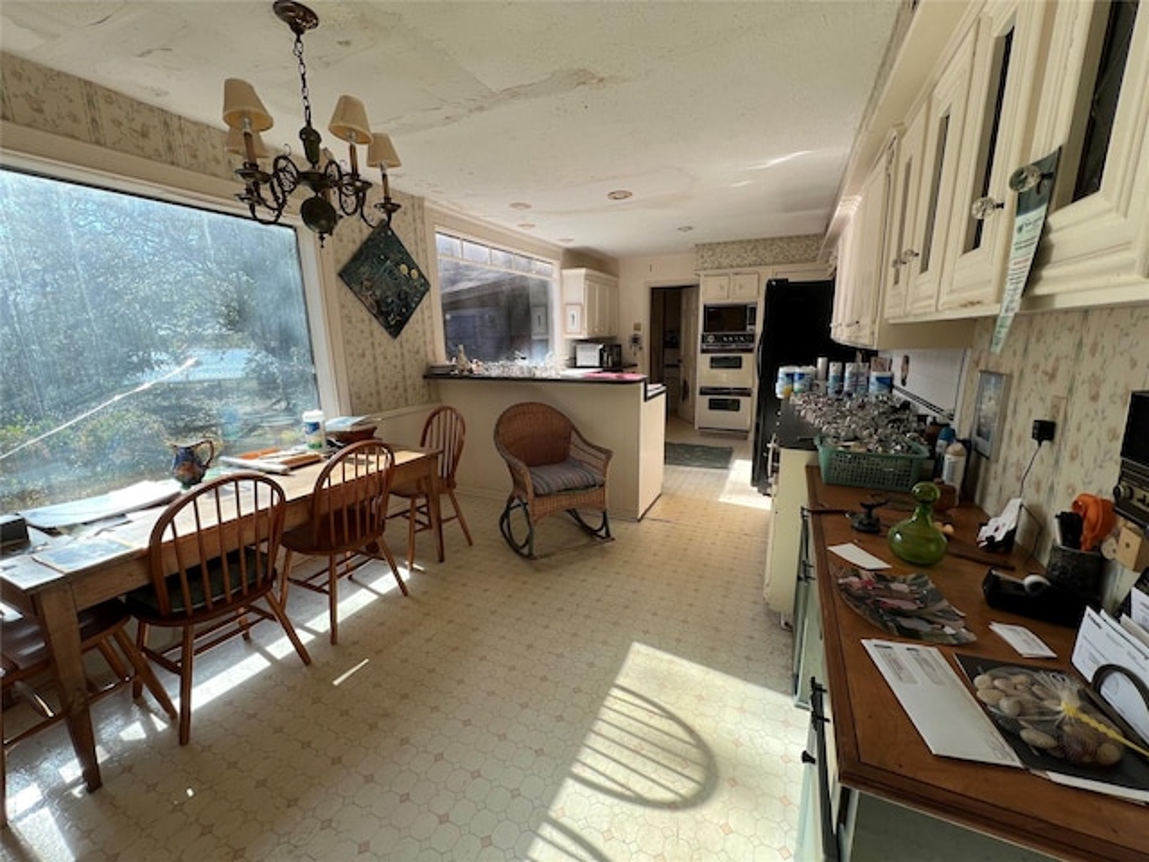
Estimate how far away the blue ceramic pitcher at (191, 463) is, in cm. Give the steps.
Endpoints: (192, 441), (192, 486)
True size: about 20.5 cm
Size in the image = 486 - 441 = 45 px
Focal length: about 460 px
Distance from the camera = focal length * true size / size in the image = 460 * 20.5 / 45 = 209.6 cm
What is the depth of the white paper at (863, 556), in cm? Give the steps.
Endpoints: (827, 547), (891, 567)
True size: about 17.0 cm
Size in the image = sqrt((891 - 827)^2 + (567 - 547)^2) = 67 px
Distance from the camera = focal length * true size / size in the image = 460 * 17.0 / 67 = 116.7 cm
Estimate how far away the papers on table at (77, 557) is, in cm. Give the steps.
Endpoints: (33, 557), (133, 550)
True size: about 32.5 cm
Size in the image = sqrt((133 - 33)^2 + (557 - 550)^2) = 100 px
Distance from the camera = focal length * true size / size in the image = 460 * 32.5 / 100 = 149.5 cm
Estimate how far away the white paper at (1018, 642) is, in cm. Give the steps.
Endpoints: (990, 624), (1056, 657)
True size: about 13.8 cm
Size in the image = sqrt((1056 - 990)^2 + (657 - 624)^2) = 74 px
Distance from the camera = focal length * true size / size in the image = 460 * 13.8 / 74 = 85.8 cm
